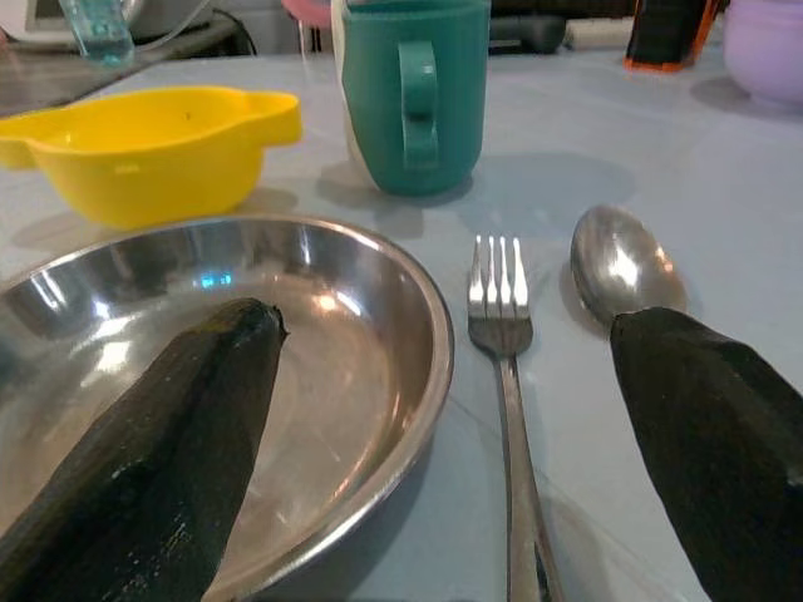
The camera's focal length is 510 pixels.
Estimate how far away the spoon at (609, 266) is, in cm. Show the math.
True size: about 3.4 cm
Endpoints: (574, 276), (664, 251)
Apparent size = sqrt((664 - 574)^2 + (276 - 251)^2) = 93 px
Distance from the camera = focal length * true size / apparent size = 510 * 3.4 / 93 = 18.6 cm
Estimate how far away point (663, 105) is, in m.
0.408
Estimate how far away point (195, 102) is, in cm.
27.7
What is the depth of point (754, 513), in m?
0.061
